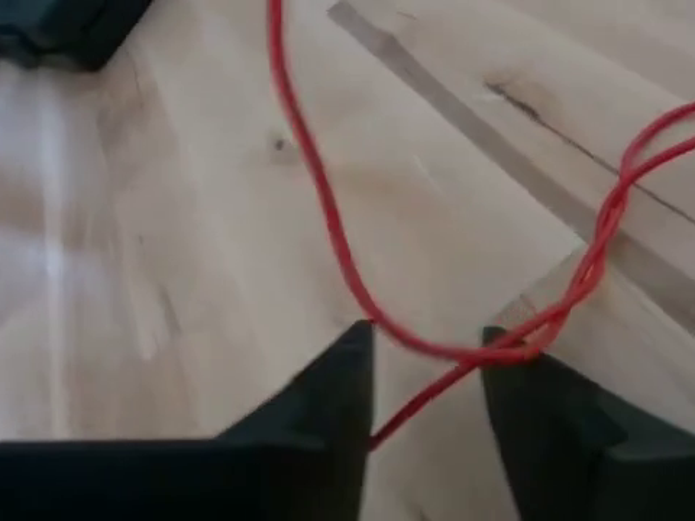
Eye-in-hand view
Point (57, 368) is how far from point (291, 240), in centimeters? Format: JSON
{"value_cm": 11.5}

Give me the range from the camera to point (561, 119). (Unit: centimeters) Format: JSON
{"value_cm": 12.7}

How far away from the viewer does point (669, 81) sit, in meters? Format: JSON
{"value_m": 0.115}

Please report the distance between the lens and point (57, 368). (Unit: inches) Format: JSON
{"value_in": 7.7}

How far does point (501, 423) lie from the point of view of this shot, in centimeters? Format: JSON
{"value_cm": 8.9}

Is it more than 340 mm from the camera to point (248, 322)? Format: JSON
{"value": false}

